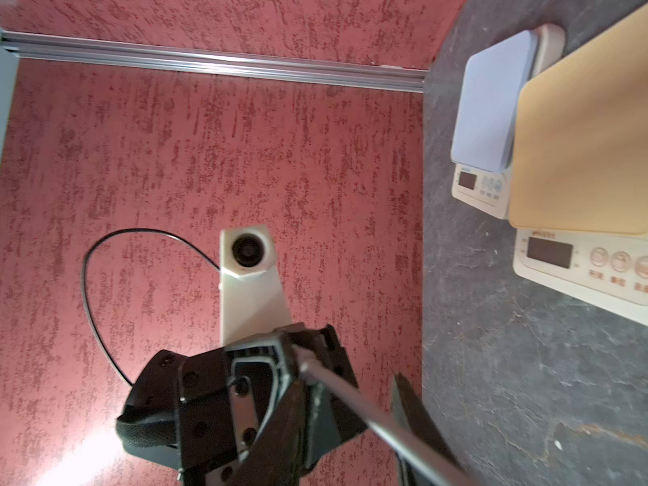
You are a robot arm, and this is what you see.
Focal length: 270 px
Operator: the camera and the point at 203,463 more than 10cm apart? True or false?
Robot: true
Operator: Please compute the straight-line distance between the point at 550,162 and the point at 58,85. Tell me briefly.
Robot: ~93.6cm
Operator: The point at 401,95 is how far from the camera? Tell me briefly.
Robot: Depth: 66.2cm.
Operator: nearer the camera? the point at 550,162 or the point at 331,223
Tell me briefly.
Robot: Should be the point at 550,162.
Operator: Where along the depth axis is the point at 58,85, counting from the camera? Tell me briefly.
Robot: 65.3cm from the camera.
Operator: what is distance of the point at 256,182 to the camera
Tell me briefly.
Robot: 63.7cm or so.
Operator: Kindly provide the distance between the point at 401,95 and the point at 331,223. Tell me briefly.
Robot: Around 34.9cm.
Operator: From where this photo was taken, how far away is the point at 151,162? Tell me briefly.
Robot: The point at 151,162 sits about 63.8cm away.
